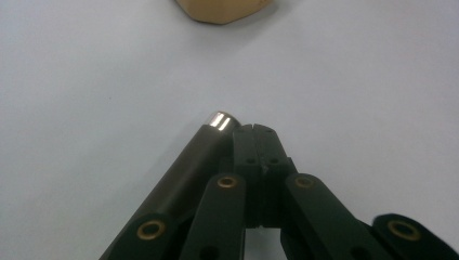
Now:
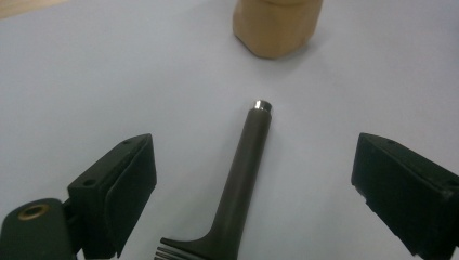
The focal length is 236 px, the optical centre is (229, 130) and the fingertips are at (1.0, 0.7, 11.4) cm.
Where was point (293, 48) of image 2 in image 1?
[254, 9]
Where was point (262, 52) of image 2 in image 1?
[203, 16]
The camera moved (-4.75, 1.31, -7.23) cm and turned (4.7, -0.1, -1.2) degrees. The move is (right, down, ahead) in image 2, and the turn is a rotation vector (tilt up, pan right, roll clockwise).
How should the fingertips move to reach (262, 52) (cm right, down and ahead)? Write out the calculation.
Same point in image 1: (203, 16)
Lens distortion: small
Without the rotation = (203, 16) rotated by (-4.7, 0.1, 1.2) degrees = (206, 39)
Disparity in x = 206 - 262 = -56 px
Pixels from centre = 206 - 229 = -23 px
Depth = (focal length * move right - pixels from centre * move ahead) / disparity = (236 * (-4.75) - (-23) * (-7.23)) / (-56) = (-1121 - 166.29) / (-56) = -1287.29 / (-56) = 23.0 cm
Right of the camera = (x - centre x) * depth / focal length = (262 - 229) * 23.0 / 236 = 3.2 cm
Down from the camera = (y - centre y) * depth / focal length = (52 - 130) * 23.0 / 236 = -7.6 cm
From the fingertips = (right, down, depth) - fingertips = (3.2, -7.6, 23.0) - (1.0, 0.7, 11.4) = (2.2, -8.3, 11.6) cm
Between the fingers? no
